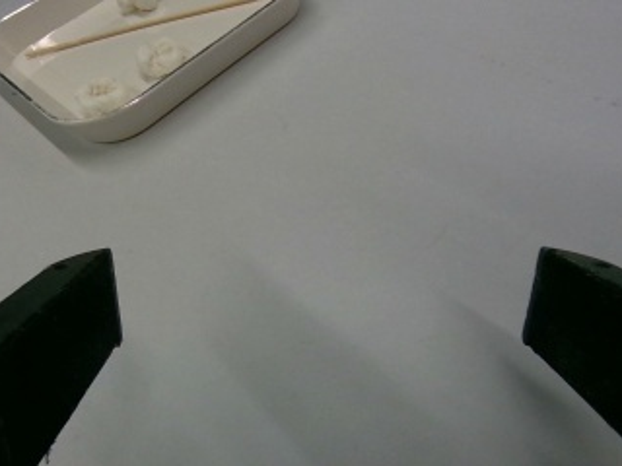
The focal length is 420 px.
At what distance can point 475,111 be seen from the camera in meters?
0.162

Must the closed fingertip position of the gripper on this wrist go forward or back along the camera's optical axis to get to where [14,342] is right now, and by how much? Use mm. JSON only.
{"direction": "back", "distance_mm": 56}

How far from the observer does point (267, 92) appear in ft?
0.613

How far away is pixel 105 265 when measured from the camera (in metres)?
0.085

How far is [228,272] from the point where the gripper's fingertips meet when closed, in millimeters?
35

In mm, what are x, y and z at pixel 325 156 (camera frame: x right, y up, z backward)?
(5, 29, -159)

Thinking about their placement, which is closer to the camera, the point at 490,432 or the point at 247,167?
the point at 490,432

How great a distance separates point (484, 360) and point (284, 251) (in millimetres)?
64

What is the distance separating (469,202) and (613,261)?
0.040m

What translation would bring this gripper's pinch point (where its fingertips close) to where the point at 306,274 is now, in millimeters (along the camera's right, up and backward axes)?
(-2, -6, -18)

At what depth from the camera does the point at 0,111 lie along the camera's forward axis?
21.1 centimetres

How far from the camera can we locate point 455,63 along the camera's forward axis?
0.591 feet

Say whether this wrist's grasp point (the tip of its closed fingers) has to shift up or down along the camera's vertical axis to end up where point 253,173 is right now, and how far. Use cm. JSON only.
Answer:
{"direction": "up", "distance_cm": 2.9}

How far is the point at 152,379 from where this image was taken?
11.7 cm

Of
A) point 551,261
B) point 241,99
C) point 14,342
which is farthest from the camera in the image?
point 241,99

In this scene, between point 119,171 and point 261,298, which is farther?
point 119,171

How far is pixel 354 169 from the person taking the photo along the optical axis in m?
0.153

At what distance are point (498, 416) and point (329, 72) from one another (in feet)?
0.485

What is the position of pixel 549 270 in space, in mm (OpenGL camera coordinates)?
(45, -7, -83)

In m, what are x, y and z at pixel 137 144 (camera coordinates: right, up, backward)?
(-0.076, 0.039, -0.179)

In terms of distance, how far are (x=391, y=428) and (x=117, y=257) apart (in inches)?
4.09

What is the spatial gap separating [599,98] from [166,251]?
0.163 metres

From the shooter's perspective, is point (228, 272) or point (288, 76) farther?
point (288, 76)

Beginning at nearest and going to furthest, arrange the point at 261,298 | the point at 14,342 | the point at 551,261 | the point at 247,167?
the point at 14,342
the point at 551,261
the point at 261,298
the point at 247,167

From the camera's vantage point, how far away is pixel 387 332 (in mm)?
116

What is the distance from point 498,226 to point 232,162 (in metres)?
0.097

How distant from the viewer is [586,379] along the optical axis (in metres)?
0.077
